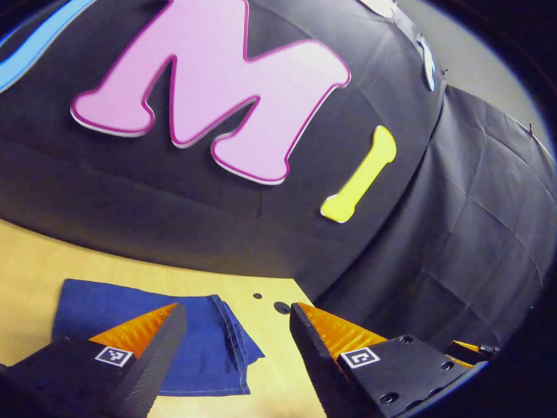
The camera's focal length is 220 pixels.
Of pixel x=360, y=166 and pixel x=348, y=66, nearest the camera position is pixel x=348, y=66.
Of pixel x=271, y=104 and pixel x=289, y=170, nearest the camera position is pixel x=271, y=104.
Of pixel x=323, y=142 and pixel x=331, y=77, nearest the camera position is pixel x=331, y=77.
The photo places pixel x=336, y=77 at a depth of 11.5 inches.
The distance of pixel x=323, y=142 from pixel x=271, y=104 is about 5.0 inches.
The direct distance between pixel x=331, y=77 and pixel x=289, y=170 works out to 8.1 inches.
